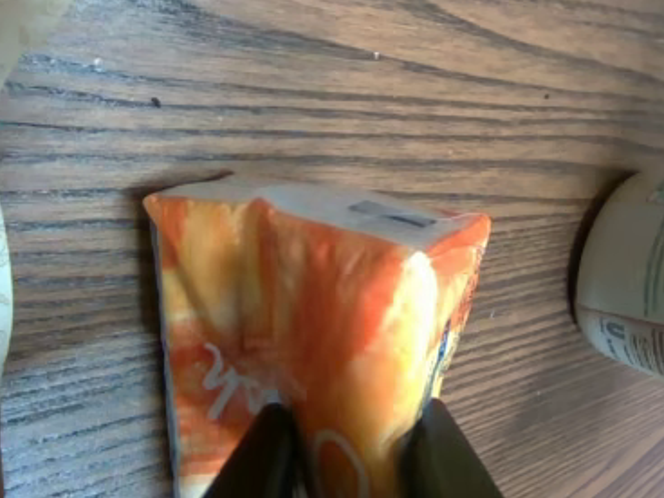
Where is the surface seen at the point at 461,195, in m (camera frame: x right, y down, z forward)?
(0.033, -0.014, 0.151)

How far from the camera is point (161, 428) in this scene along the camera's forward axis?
11.9 cm

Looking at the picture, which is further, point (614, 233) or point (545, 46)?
point (614, 233)

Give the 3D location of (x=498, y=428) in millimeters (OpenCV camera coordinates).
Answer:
(54, 58, 190)

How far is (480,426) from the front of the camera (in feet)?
0.602

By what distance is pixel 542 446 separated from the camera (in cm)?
20.9

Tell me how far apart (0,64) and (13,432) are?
0.062 meters

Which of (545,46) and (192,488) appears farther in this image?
(545,46)

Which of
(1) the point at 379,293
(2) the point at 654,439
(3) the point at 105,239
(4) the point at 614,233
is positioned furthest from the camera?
(2) the point at 654,439

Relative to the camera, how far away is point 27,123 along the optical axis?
0.298 feet

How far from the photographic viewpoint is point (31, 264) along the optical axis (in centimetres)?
9.6

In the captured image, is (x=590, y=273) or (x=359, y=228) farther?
(x=590, y=273)

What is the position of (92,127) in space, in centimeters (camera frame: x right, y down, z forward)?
(-3.9, -2.0, 9.6)

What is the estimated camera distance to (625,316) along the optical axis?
0.576 ft

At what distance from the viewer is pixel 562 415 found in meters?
0.211

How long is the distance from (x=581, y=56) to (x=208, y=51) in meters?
0.115

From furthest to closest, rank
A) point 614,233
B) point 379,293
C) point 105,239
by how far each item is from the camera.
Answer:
point 614,233
point 105,239
point 379,293

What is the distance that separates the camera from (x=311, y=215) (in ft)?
0.274

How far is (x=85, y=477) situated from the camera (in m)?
0.112

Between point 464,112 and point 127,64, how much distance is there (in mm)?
83

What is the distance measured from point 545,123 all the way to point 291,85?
8.4 centimetres

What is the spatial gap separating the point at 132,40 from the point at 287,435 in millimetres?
68

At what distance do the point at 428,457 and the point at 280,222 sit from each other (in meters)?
0.036
